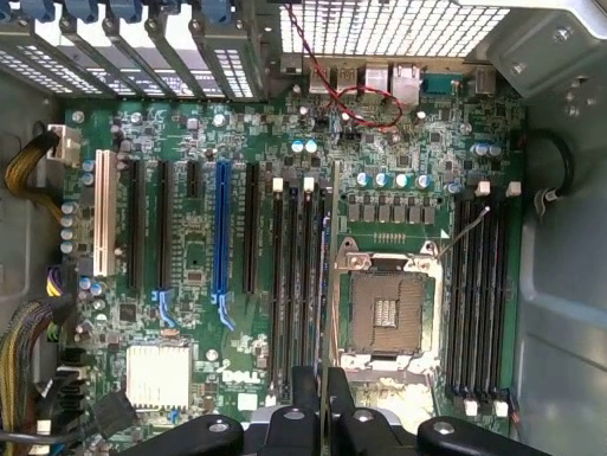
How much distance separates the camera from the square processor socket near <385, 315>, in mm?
326

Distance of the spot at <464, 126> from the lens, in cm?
32.8

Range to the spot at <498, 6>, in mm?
194

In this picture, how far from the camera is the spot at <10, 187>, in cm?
26.2

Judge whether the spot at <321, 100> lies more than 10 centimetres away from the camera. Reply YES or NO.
YES

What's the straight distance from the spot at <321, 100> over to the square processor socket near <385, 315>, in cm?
15.6

